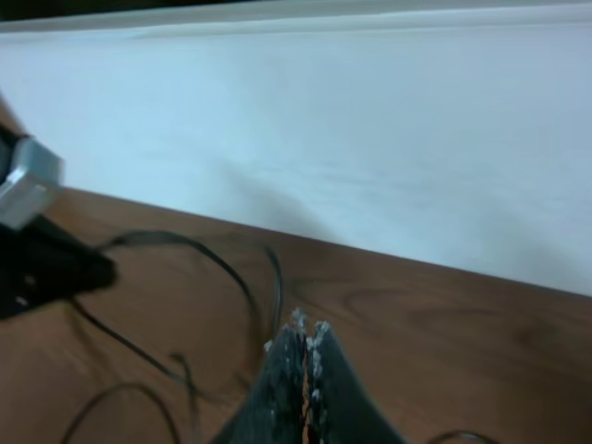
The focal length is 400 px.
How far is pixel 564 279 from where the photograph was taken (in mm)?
542

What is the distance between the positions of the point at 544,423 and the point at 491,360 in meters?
0.083

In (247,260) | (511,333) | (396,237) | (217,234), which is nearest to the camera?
(511,333)

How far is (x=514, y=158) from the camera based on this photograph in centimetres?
45.9

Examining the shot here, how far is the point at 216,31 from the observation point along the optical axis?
0.521m

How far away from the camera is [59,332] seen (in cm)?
65.5

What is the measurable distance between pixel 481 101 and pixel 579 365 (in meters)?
0.333

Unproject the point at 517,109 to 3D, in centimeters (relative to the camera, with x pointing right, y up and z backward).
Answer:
(23.6, 12.0, -42.2)

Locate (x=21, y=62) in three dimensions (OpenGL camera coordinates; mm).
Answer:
(-518, 302, -748)

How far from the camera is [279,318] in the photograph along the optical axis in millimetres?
601

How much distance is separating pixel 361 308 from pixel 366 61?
338 mm

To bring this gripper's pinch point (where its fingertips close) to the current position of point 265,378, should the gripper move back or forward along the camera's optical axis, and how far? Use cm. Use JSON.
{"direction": "back", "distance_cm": 1.8}

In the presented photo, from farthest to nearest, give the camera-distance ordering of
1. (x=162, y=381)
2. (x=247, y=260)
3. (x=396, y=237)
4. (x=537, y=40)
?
(x=247, y=260) → (x=396, y=237) → (x=162, y=381) → (x=537, y=40)

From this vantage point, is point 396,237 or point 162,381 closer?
point 162,381

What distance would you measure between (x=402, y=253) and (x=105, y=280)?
461 millimetres

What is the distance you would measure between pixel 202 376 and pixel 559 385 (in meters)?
0.444

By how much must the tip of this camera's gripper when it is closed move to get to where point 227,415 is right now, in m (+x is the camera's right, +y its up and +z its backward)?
(-0.010, 0.006, 0.036)

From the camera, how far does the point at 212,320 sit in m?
0.621

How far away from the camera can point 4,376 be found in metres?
0.610

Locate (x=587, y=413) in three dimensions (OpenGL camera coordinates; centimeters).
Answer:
(31.9, -21.0, -43.3)

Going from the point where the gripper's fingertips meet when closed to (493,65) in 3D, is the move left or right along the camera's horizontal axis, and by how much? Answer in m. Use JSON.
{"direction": "right", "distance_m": 0.202}

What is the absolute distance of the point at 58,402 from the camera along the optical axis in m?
0.561

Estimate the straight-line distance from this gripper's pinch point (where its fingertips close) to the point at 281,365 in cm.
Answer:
1.6

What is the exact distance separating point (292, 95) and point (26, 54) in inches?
21.43

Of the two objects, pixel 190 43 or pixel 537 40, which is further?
pixel 190 43

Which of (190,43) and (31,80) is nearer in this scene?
(190,43)

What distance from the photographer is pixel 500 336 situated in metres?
0.517
